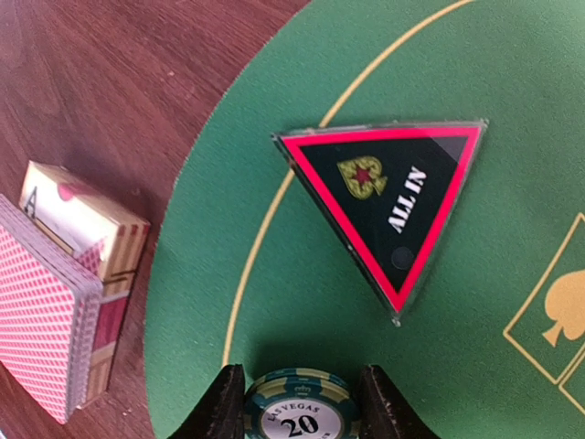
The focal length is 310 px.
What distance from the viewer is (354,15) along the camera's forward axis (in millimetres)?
95

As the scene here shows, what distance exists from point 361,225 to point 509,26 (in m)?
0.10

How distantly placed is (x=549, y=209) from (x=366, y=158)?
0.229 ft

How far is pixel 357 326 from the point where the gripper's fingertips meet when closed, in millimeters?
27

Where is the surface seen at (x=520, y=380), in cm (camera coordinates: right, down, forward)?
(8.3, 6.1, 8.3)

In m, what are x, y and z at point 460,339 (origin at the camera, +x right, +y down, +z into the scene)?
(0.054, 0.041, 0.088)

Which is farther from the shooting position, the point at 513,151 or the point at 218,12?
the point at 218,12

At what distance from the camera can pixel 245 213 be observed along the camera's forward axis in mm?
100

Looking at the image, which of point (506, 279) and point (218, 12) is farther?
point (218, 12)

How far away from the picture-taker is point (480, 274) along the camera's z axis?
0.287 ft

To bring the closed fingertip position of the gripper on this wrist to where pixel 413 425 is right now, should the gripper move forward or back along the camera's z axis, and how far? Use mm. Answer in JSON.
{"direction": "back", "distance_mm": 34}

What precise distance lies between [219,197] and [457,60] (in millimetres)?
96

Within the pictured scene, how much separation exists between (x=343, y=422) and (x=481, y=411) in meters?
0.06

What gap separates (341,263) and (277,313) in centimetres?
2.6

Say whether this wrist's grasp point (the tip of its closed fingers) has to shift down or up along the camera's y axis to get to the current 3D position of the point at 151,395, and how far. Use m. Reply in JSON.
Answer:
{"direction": "down", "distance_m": 0.021}

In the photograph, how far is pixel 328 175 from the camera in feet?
0.28

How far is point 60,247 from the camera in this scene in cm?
9.2

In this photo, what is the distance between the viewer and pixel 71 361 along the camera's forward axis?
0.08 meters

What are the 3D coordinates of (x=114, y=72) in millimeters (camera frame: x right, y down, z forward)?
(-83, -66, 114)

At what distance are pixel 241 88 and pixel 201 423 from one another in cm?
10.3

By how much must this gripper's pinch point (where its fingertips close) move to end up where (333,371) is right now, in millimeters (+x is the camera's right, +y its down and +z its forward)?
(10, -3, 2)

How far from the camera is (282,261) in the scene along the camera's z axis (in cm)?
9.8

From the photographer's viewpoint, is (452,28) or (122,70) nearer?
(452,28)

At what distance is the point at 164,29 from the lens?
11.0cm

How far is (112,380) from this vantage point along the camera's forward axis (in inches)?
4.40
